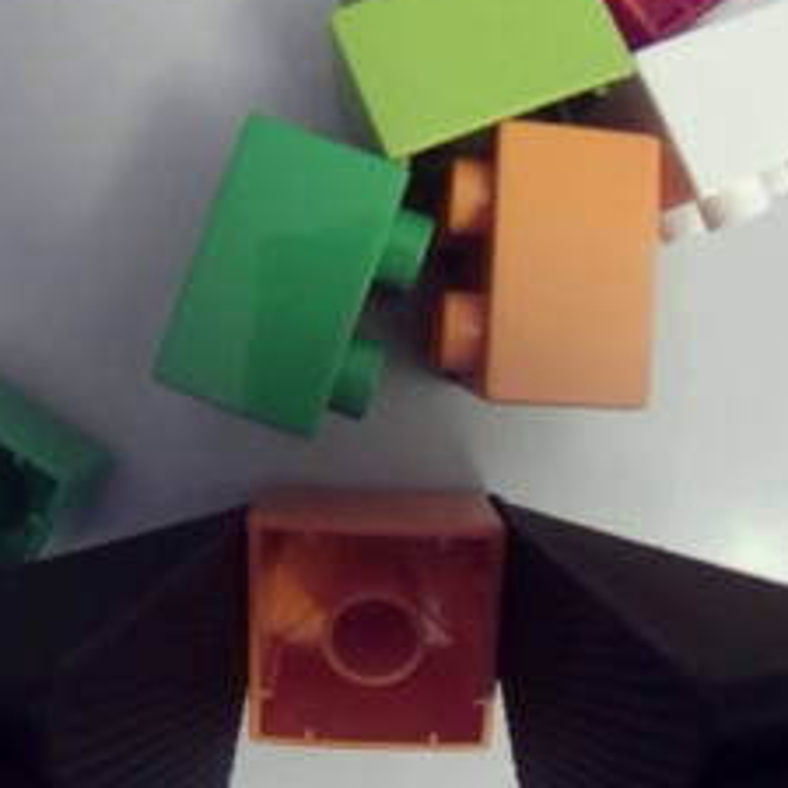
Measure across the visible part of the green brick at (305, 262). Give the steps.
Physical span: about 3.1 cm
Opposite edges: (250, 413), (348, 147)
Span in pixels = sqrt((348 - 250)^2 + (413 - 147)^2) = 283 px
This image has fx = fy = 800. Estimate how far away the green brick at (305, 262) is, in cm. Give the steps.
Depth = focal length * physical span / span in pixels = 800 * 3.1 / 283 = 8.8 cm
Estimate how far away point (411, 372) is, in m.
0.12
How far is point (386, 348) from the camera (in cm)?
11.7
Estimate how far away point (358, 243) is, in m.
0.09
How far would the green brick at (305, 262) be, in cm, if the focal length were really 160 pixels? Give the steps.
Depth = focal length * physical span / span in pixels = 160 * 3.1 / 283 = 1.8 cm
